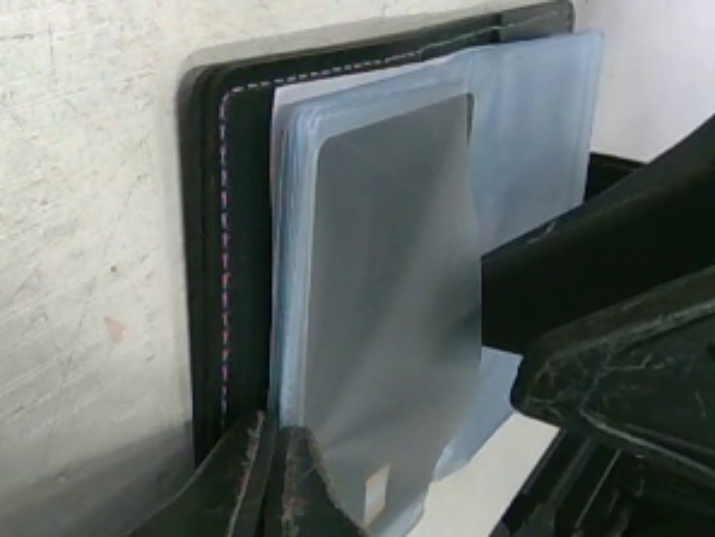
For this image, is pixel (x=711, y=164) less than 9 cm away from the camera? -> No.
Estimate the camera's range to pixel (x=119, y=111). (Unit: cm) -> About 11.5 cm.
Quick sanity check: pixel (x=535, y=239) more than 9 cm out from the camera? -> Yes.
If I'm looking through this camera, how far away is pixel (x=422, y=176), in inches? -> Around 6.7 in.
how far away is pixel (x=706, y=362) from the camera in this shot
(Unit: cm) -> It's about 16.7 cm away.
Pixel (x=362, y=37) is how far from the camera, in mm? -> 161 mm or so.
